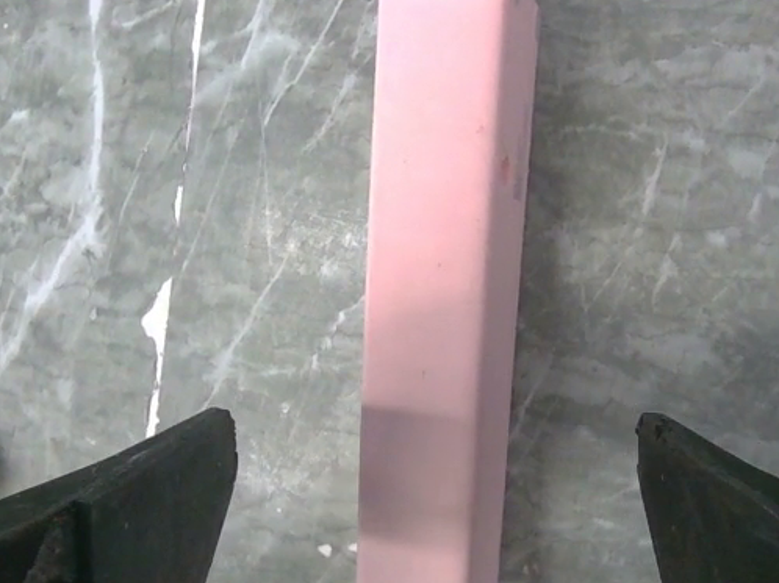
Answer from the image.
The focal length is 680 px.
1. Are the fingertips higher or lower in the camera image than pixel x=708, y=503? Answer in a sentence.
In the camera image, the fingertips appear higher than pixel x=708, y=503.
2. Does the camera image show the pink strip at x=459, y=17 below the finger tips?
No.
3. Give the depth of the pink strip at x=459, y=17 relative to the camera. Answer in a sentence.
The depth is 0.134 m.
